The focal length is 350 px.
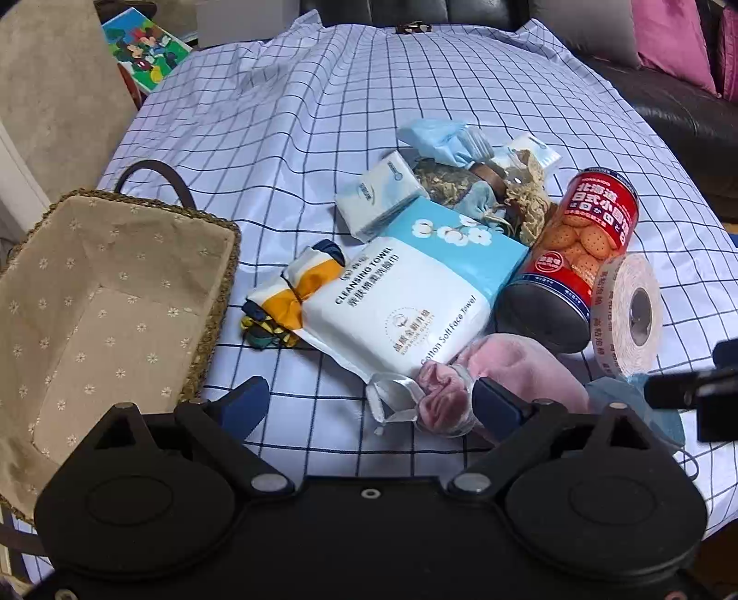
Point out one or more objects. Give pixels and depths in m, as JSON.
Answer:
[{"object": "checked cloth", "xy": [286, 139], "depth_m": 0.333}]

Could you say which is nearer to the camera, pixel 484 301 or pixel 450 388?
pixel 450 388

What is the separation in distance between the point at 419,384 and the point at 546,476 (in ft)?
0.382

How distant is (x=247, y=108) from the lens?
38.4 centimetres

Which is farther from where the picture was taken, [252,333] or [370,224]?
[370,224]

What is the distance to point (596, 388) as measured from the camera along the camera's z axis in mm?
172

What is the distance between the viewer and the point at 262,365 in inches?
9.90

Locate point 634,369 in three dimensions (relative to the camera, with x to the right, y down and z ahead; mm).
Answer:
(177, 46, 180)

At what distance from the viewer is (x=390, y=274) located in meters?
0.222

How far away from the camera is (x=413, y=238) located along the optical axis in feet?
0.783

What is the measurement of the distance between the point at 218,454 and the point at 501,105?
0.490m

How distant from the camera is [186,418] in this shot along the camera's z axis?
79mm

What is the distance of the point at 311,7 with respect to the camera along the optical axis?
2.630ft

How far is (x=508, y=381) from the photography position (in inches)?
6.66

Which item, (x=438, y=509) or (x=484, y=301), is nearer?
(x=438, y=509)

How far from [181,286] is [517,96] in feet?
1.609

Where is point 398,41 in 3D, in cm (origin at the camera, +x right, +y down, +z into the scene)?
(5.9, -58.5, 61.8)

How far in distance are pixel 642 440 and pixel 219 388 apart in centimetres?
25.6
